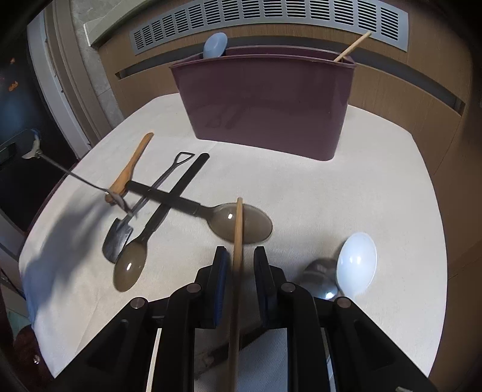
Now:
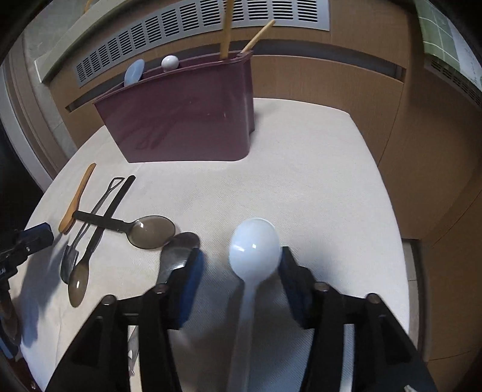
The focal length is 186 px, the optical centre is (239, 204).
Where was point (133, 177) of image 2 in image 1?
[207, 155]
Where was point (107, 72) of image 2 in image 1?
[171, 43]
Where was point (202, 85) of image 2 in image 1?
[316, 80]
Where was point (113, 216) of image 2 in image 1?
[182, 195]
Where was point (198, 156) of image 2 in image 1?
[285, 148]
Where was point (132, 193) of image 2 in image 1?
[206, 173]
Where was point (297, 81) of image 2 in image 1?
[372, 93]
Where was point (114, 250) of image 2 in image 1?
[185, 235]
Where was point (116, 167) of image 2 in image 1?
[182, 142]
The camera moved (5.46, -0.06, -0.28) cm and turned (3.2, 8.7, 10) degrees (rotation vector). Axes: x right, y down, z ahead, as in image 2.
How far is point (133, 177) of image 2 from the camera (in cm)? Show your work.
In image 1: (207, 155)
Lens distortion: too large to triangulate
Estimated depth: about 19.9 cm
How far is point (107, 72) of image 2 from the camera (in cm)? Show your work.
In image 1: (171, 43)
Lens distortion: too large to triangulate
Estimated depth: about 26.0 cm
